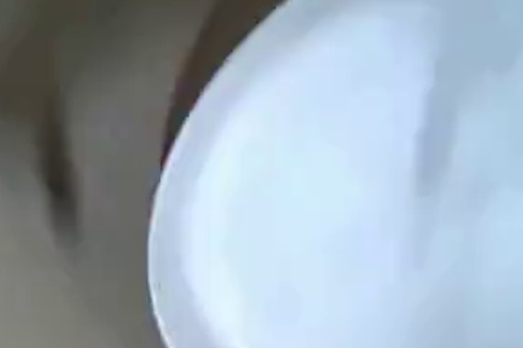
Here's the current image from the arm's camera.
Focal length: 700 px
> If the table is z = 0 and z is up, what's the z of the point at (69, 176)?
about 0.0 cm
